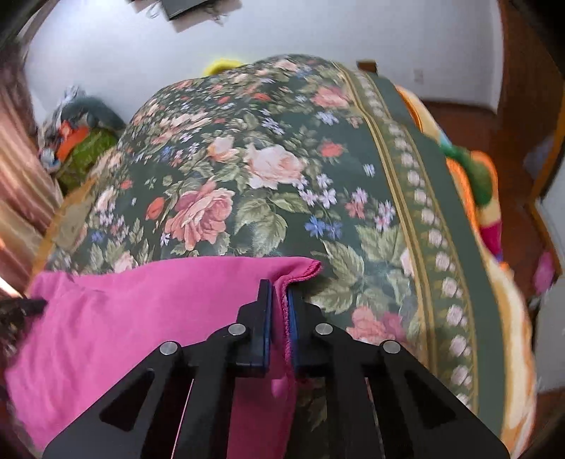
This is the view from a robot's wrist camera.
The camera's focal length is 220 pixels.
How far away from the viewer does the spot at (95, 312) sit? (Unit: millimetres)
130 mm

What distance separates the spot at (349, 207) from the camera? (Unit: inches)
6.2 in

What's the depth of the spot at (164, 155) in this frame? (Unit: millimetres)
238 mm

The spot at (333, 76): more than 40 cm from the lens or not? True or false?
False

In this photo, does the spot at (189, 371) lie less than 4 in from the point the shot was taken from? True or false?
True

